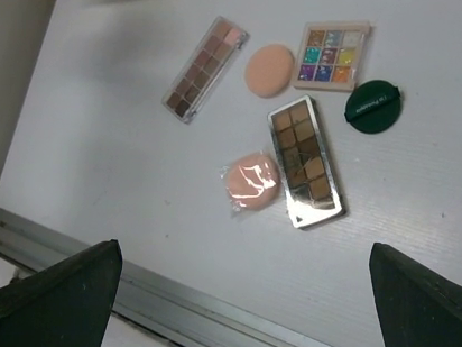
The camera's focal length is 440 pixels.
* **the brown palette at pixel column 223, row 39 overall length:** 5 in.
* **the dark green compact at pixel column 373, row 107 width, estimated:** 2 in.
* **the dark green compact at pixel column 373, row 107 z-depth:** 16 in.
* **the brown palette at pixel column 223, row 39 depth from viewpoint:** 21 in.
